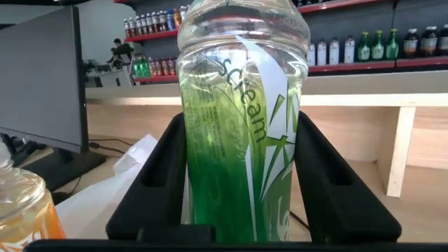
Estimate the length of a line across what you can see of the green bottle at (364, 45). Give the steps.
Physical size ≈ 20.8 cm
Opposite edges: (364, 31), (364, 61)
Apparent size = 61 - 31 = 30 px
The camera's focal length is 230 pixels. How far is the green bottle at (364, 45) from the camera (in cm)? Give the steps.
Depth = focal length × physical size / apparent size = 230 × 20.8 / 30 = 159.5 cm
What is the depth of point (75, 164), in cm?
58.4
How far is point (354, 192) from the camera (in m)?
0.079
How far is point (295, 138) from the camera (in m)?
0.113
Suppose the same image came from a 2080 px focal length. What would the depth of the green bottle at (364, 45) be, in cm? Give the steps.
Depth = focal length × physical size / apparent size = 2080 × 20.8 / 30 = 1442.1 cm
